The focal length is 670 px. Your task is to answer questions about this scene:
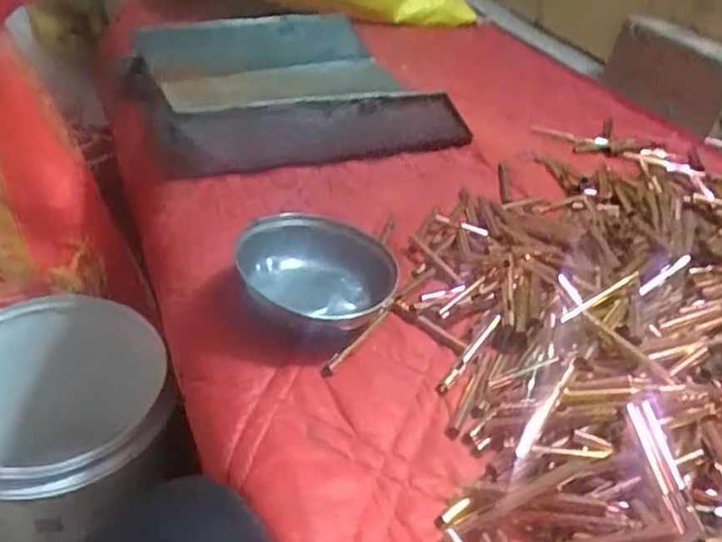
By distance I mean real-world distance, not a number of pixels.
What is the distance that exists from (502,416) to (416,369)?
0.079m

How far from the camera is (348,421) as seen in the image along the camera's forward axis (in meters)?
0.495

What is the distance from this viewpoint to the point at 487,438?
0.492 meters

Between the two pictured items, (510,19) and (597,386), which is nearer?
(597,386)

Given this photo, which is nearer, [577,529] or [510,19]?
[577,529]

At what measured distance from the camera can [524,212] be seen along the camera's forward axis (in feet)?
2.403

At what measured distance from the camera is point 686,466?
44.8 cm

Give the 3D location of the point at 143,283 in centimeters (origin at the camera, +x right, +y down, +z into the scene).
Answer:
(-33.7, 1.9, 101.1)

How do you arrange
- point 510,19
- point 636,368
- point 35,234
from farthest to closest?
point 510,19 → point 35,234 → point 636,368

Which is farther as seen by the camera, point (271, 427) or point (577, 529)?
point (271, 427)

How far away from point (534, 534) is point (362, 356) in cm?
18.2

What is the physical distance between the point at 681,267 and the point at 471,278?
19.4 cm

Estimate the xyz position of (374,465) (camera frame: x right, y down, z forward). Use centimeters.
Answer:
(0.9, 13.8, 47.4)

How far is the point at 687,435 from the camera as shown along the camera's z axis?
477mm

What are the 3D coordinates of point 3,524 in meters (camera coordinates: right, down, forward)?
(-0.397, 0.281, 0.715)

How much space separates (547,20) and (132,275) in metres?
0.867

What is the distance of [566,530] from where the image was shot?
17.02 inches

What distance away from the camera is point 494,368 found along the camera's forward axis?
542mm

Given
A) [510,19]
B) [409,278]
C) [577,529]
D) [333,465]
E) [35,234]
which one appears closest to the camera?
[577,529]

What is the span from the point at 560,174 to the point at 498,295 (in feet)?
0.902

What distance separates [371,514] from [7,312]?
58.4cm

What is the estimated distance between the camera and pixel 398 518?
0.440 metres

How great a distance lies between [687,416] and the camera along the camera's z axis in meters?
0.482
